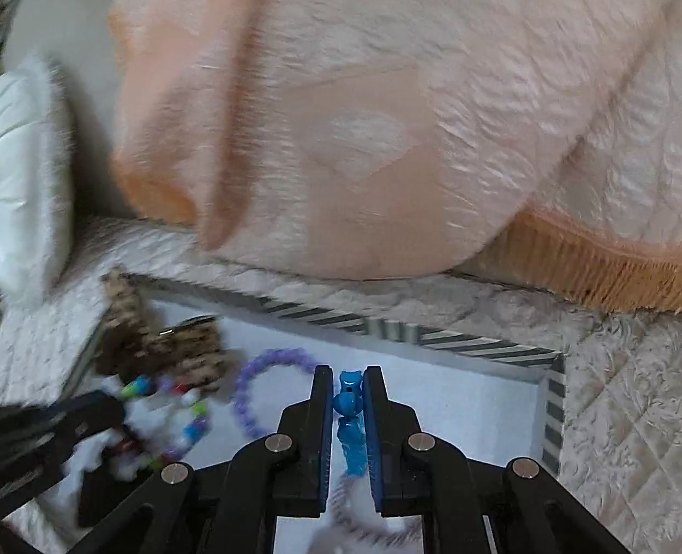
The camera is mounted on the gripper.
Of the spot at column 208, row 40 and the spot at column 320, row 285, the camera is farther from the spot at column 320, row 285.
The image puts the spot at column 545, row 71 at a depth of ninety-seven millimetres.
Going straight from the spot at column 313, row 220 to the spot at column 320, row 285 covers fifty-four millimetres.
